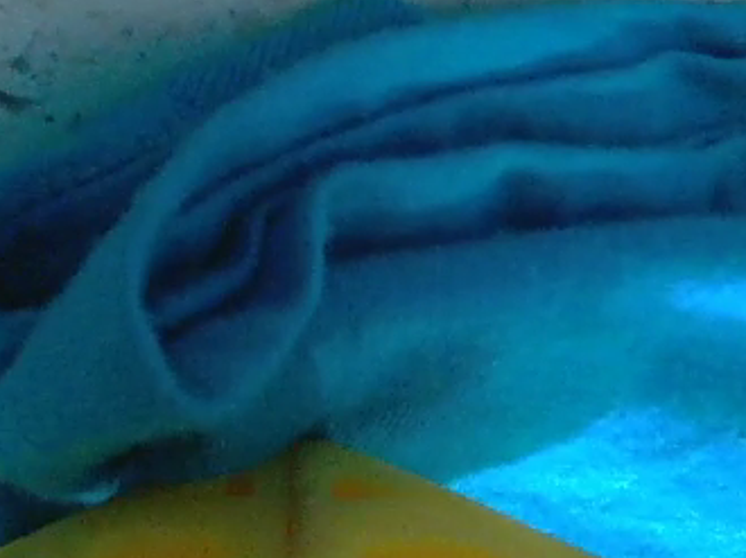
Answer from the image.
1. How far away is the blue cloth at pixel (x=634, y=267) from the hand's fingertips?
42 millimeters
